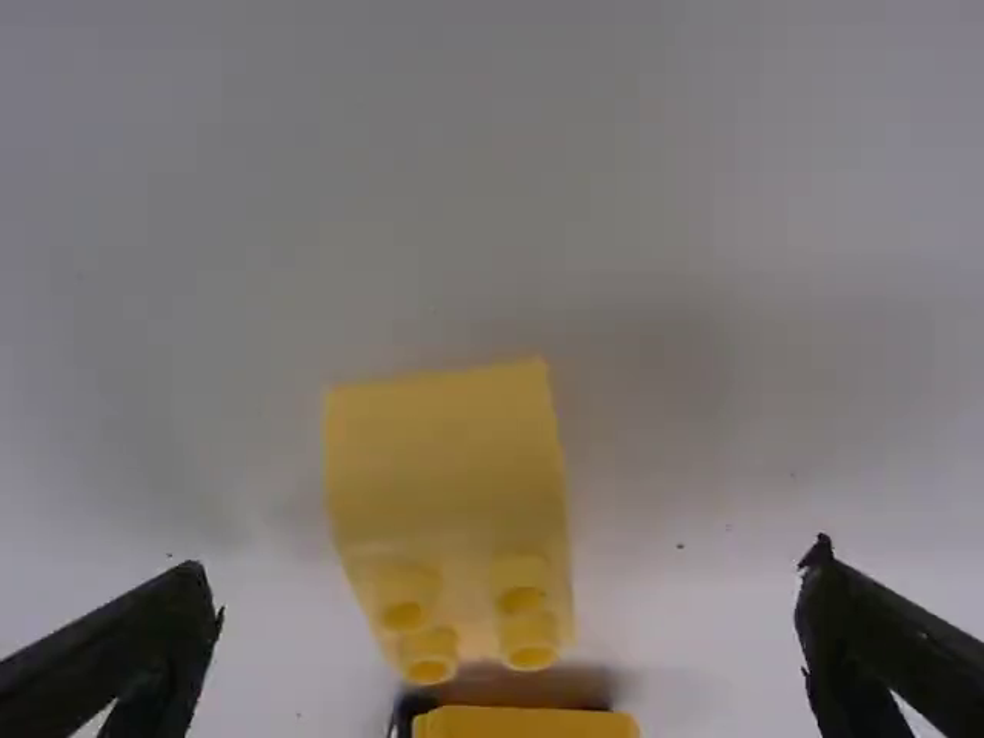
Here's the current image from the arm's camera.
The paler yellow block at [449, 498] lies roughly 0.9 in from the fingertips.
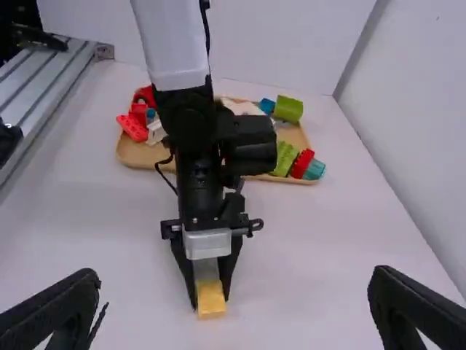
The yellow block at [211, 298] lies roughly 10.2 in from the fingertips.
